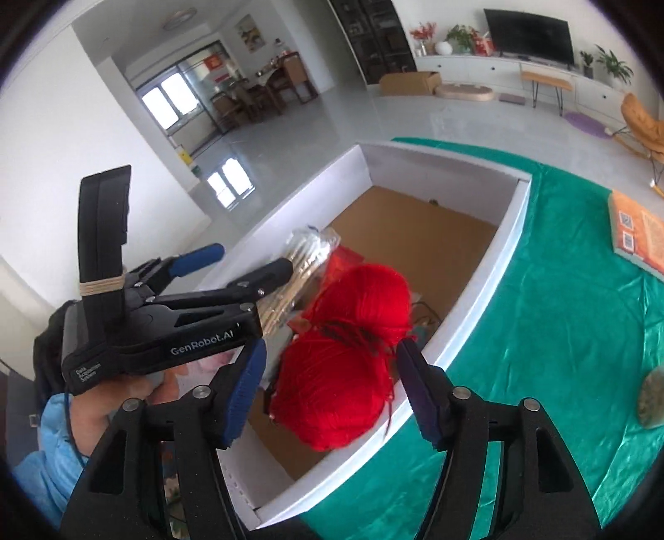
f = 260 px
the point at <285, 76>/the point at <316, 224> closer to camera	point at <316, 224>
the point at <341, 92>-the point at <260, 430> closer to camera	point at <260, 430>
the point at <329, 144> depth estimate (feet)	6.7
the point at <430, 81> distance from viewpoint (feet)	6.2
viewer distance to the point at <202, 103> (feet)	12.1
